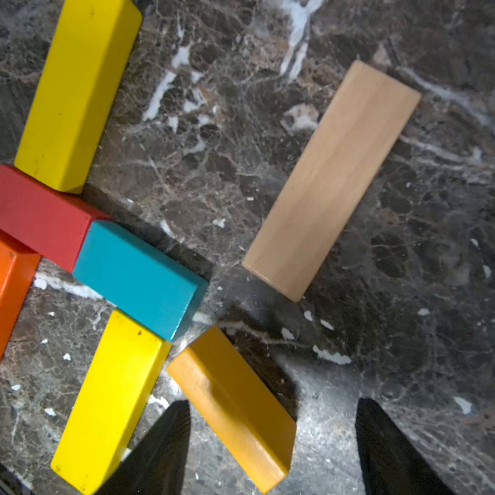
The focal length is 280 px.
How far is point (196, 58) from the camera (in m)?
0.14
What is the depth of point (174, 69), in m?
0.14
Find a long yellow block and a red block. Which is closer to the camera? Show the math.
Long yellow block: at (249, 420), depth ≈ 11.0 cm
Red block: at (45, 217), depth ≈ 13.7 cm
Comparison: 11.0 < 13.7
Answer: long yellow block
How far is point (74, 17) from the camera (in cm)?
12.9
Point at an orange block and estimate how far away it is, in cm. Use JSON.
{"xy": [1, 263], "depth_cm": 14.4}
